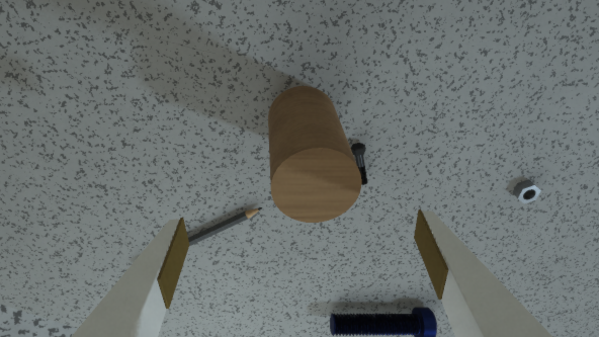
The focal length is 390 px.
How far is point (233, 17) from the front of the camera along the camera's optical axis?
229mm

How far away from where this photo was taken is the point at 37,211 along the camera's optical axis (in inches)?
11.41

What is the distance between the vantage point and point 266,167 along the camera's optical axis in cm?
28.6

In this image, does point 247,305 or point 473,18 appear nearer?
point 473,18

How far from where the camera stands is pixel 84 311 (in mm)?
352

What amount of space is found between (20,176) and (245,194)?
0.156 metres

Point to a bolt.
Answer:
(360,160)

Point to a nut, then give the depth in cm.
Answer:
(526,191), 32.0 cm

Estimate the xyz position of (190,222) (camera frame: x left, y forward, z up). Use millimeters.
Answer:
(86, 308, -42)

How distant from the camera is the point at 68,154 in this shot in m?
0.267

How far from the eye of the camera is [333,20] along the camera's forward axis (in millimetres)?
234

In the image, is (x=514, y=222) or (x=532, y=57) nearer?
(x=532, y=57)

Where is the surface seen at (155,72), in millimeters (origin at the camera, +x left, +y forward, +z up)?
(89, 242, 60)

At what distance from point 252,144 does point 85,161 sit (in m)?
0.116

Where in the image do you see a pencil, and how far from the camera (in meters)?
(222,226), 0.304 meters

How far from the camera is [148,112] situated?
25.6 cm

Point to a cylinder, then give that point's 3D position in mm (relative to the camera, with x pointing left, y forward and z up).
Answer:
[310, 157], at (-5, 189, 5)

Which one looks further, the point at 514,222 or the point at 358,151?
the point at 514,222

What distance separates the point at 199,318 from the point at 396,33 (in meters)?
0.302

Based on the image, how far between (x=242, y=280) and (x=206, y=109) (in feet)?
0.543

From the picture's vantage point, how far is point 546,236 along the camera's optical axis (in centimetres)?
35.0
